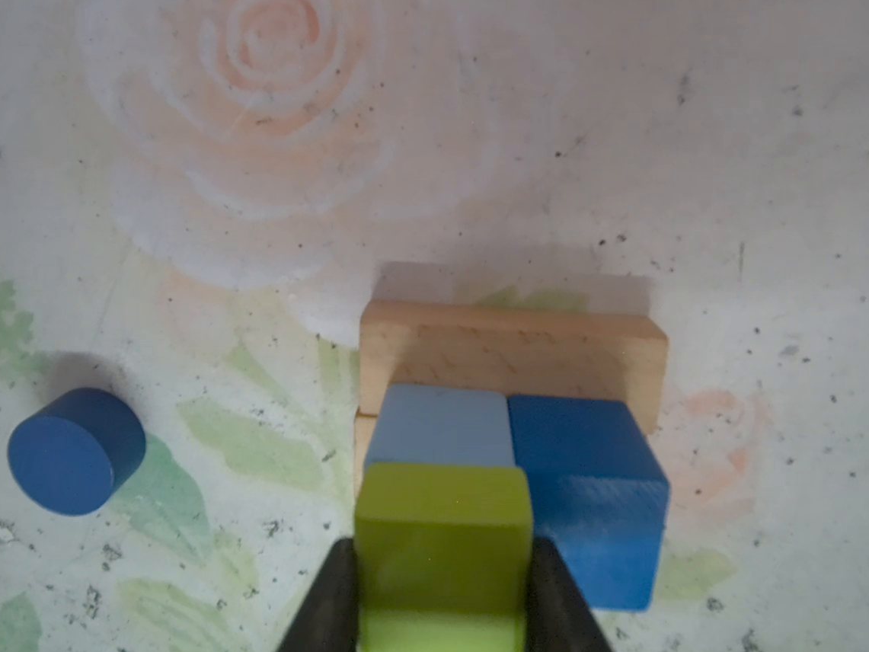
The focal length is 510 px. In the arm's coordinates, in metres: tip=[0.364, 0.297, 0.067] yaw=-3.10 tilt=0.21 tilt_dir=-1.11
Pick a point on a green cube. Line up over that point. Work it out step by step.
Green cube: at (444, 522)
Going straight down, the gripper lands at: (436, 570)
Gap right in the picture ≈ 0.002 m
Gap up in the picture ≈ 0.015 m
Picture right, in the arm's axes = (cos(yaw), sin(yaw)) = (cos(-3.10), sin(-3.10)) = (-0.999, -0.042)
Picture up, in the arm's axes = (-sin(yaw), cos(yaw)) = (0.042, -0.999)
Move = gap right * picture right + gap up * picture up = 0.002 * (-0.999, -0.042) + 0.015 * (0.042, -0.999) = (-0.001, -0.015) m
Goal = tip + move = (0.364, 0.297) + (-0.001, -0.015) = (0.363, 0.282) m
Length of the move = sqrt((-0.001)^2 + (-0.015)^2) = 0.015 m
Lined up before the move (within 0.02 m)? 0.015 < 0.02, so yes
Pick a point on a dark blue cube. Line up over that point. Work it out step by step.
Dark blue cube: at (581, 449)
Going straight down, the gripper lands at: (436, 570)
Gap right in the picture ≈ 0.029 m
Gap up in the picture ≈ 0.013 m
Picture right, in the arm's axes = (cos(yaw), sin(yaw)) = (cos(-3.10), sin(-3.10)) = (-0.999, -0.042)
Picture up, in the arm's axes = (-sin(yaw), cos(yaw)) = (0.042, -0.999)
Move = gap right * picture right + gap up * picture up = 0.029 * (-0.999, -0.042) + 0.013 * (0.042, -0.999) = (-0.028, -0.014) m
Goal = tip + move = (0.364, 0.297) + (-0.028, -0.014) = (0.336, 0.283) m
Length of the move = sqrt((-0.028)^2 + (-0.014)^2) = 0.031 m
Lined up before the move (within 0.02 m)? 0.031 >= 0.02, so no
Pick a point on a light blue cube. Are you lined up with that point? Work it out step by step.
Light blue cube: at (439, 424)
Going straight down, the gripper lands at: (436, 570)
Gap right in the picture ≈ -0.001 m
Gap up in the picture ≈ 0.015 m
Picture right, in the arm's axes = (cos(yaw), sin(yaw)) = (cos(-3.10), sin(-3.10)) = (-0.999, -0.042)
Picture up, in the arm's axes = (-sin(yaw), cos(yaw)) = (0.042, -0.999)
Move = gap right * picture right + gap up * picture up = -0.001 * (-0.999, -0.042) + 0.015 * (0.042, -0.999) = (0.002, -0.015) m
Goal = tip + move = (0.364, 0.297) + (0.002, -0.015) = (0.366, 0.282) m
Length of the move = sqrt(0.002^2 + (-0.015)^2) = 0.015 m
Lined up (within 0.02 m)? 0.015 < 0.02, so yes
